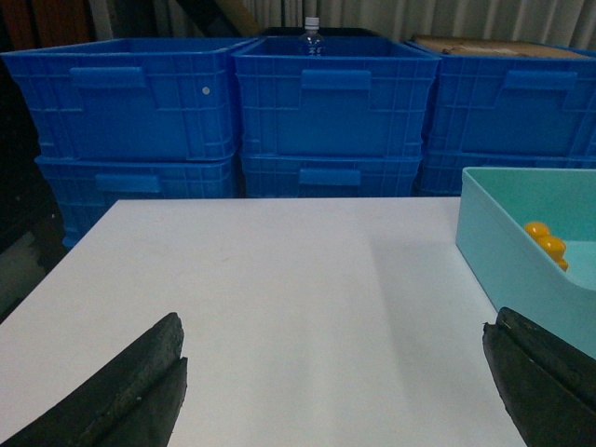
**Relative to my fingertips, how far to the side is the blue box at (503, 251)? Measure in cm. Round it. Tell me briefly.**
Approximately 18 cm to the right.

**Along the direction of approach, how far does the blue box at (503, 251) lie ahead of the tips? Measure in cm. Round it. Tell me briefly.**
Looks like 23 cm.

